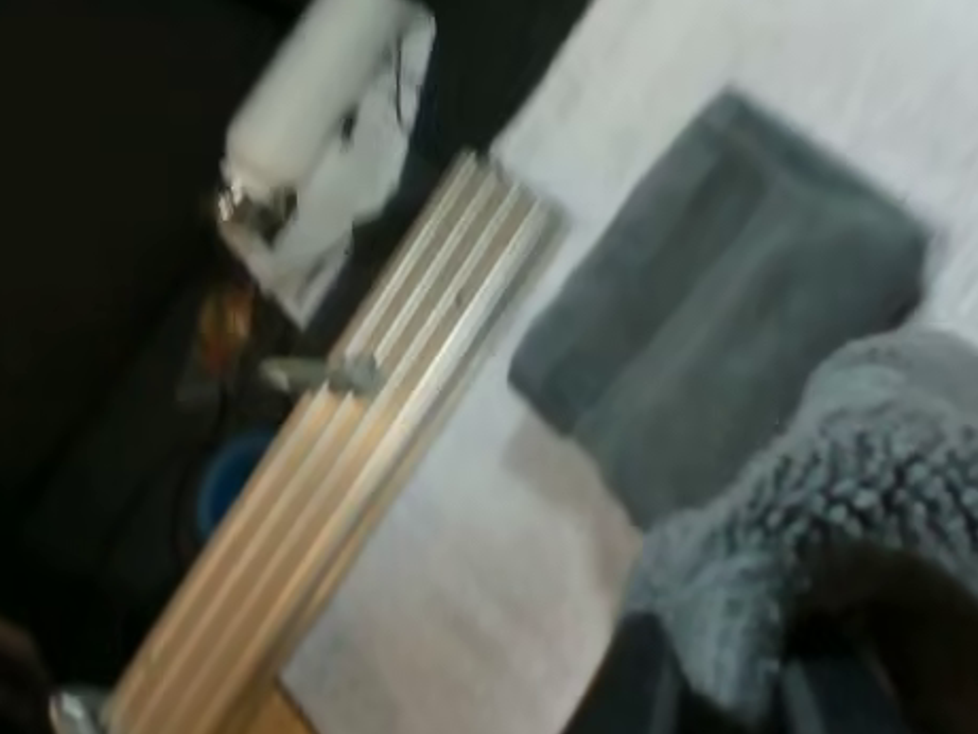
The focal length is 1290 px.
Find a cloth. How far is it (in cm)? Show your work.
Pixel: (754, 253)
Edge pixels: (578, 439), (848, 169)
Size in the image = √((848 − 578)² + (439 − 169)²) = 382 px
Actual size ≈ 14.3 cm
Distance = focal length × actual size / size in the image = 1290 × 14.3 / 382 = 48.3 cm
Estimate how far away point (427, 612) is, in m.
0.556
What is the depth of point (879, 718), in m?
0.088
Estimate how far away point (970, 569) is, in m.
0.109
